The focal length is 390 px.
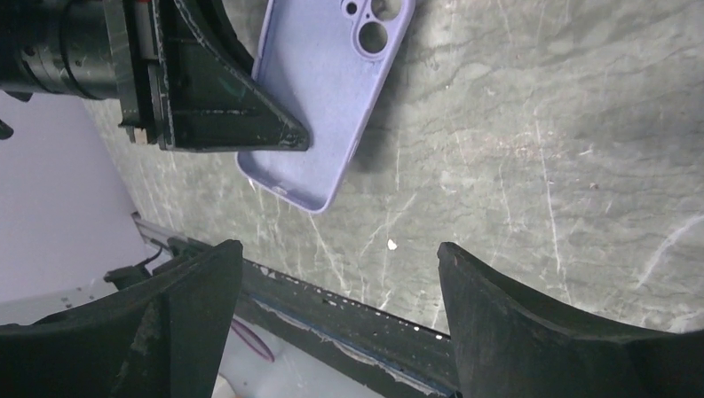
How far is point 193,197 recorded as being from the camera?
529 mm

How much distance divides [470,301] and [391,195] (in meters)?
0.16

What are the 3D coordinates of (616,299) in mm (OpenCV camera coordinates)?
(132, 50, 190)

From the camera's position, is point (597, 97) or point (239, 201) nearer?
point (597, 97)

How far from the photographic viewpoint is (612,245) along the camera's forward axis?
7.09 inches

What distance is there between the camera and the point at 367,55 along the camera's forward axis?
0.694 ft

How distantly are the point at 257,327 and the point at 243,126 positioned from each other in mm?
425

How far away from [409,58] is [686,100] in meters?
0.12

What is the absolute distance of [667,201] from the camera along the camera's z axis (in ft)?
0.52

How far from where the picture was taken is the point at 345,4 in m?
0.21

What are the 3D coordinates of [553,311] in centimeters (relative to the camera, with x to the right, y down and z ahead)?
(4.2, 2.3, 7.9)

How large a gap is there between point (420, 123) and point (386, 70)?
0.04 meters

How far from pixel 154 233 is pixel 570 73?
2.510 ft

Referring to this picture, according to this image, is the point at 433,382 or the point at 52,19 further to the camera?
the point at 433,382

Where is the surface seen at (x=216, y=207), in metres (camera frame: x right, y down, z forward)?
(-0.172, 0.011, 0.487)

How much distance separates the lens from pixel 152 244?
0.79 m

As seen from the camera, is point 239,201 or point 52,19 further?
point 239,201

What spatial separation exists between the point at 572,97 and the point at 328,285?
0.28 m

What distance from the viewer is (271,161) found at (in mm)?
263

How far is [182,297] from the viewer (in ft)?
0.32

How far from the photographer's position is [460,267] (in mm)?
116

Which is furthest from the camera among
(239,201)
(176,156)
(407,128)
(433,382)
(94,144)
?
(94,144)

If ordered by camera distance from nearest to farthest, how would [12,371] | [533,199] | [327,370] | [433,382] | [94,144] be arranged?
1. [12,371]
2. [533,199]
3. [433,382]
4. [327,370]
5. [94,144]
